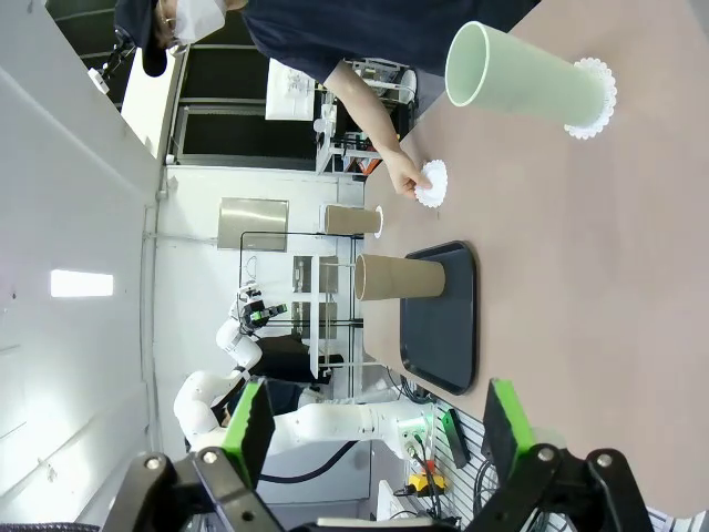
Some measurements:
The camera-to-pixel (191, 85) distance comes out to 4560mm.
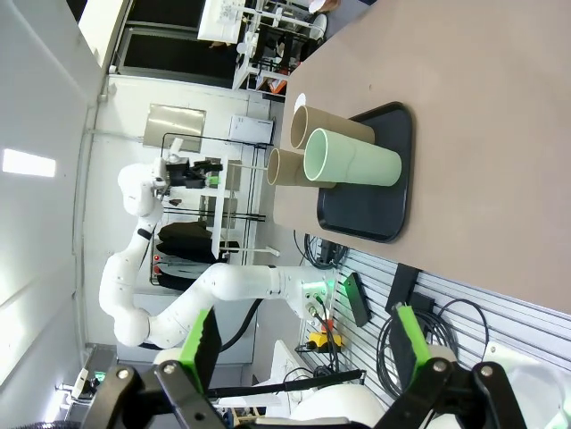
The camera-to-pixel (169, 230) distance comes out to 3959mm.
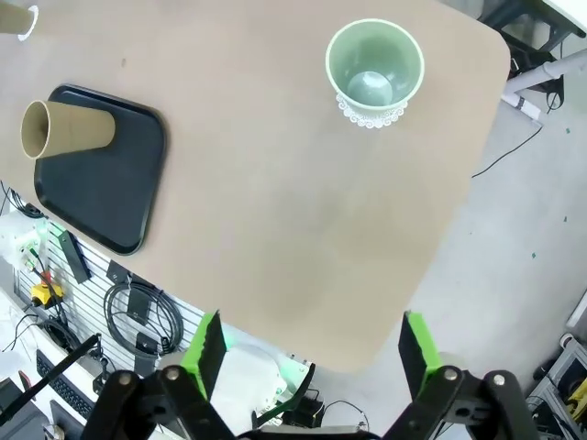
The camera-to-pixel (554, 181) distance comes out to 1147mm.
